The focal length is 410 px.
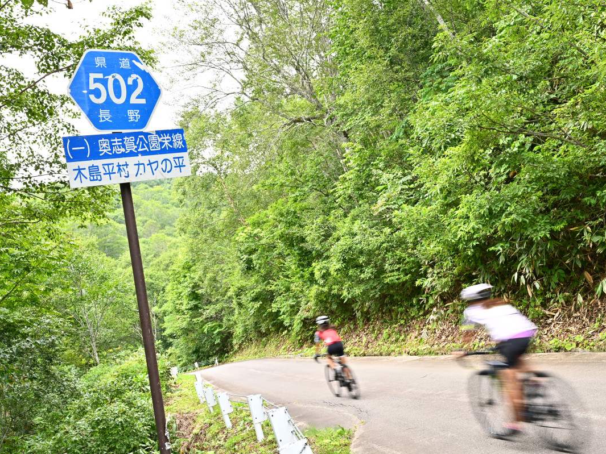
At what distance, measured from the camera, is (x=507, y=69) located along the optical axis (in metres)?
8.21

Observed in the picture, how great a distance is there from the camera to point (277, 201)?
73.3 feet

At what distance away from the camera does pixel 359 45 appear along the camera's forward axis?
1434cm

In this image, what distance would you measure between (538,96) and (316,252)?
38.2 ft

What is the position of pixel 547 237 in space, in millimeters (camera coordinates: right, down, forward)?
(5191, 229, 8742)

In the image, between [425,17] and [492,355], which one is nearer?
[492,355]

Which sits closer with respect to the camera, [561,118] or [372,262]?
[561,118]

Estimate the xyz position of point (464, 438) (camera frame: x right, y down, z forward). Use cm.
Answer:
(198, 261, 503)

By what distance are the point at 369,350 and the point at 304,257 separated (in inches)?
294

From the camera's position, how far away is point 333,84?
17.3 m

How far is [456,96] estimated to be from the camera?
353 inches

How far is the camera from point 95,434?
8510mm

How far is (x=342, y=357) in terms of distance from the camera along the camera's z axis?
8.64 meters

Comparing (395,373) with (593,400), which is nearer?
(593,400)

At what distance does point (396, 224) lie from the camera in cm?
1276

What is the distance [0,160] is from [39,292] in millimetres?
4296

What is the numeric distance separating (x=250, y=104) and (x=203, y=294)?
20.3 m

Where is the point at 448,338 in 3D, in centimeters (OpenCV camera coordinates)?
(403, 312, 1138)

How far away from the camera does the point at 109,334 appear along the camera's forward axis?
33789 millimetres

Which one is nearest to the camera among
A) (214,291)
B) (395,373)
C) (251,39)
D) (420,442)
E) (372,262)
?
(420,442)

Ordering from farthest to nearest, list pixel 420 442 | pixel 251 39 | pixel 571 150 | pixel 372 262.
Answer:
pixel 251 39 > pixel 372 262 > pixel 571 150 > pixel 420 442

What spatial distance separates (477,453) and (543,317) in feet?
18.7

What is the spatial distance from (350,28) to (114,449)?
1484 cm
